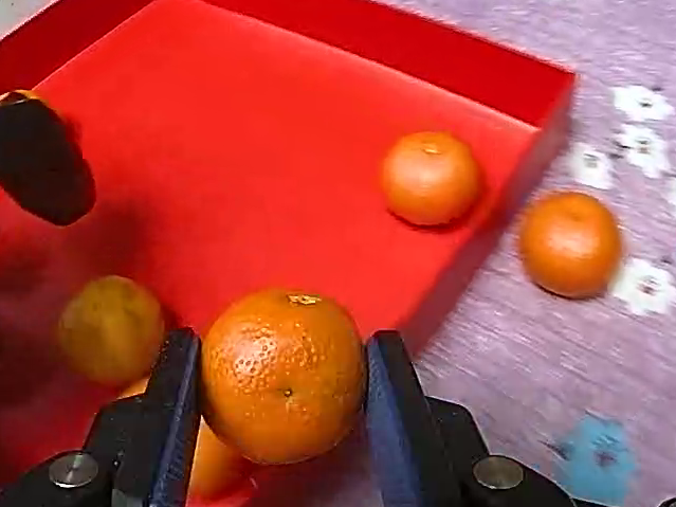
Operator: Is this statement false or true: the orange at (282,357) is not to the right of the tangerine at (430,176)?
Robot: True.
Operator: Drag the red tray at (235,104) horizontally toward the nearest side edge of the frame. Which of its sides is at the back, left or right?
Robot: Right.
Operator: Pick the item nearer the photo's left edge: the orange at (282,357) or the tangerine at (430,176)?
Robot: The orange.
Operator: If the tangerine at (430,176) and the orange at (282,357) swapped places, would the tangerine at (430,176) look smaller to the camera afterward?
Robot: No.
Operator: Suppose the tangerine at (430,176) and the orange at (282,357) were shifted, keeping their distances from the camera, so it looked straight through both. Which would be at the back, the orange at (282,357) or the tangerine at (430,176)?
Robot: The tangerine.
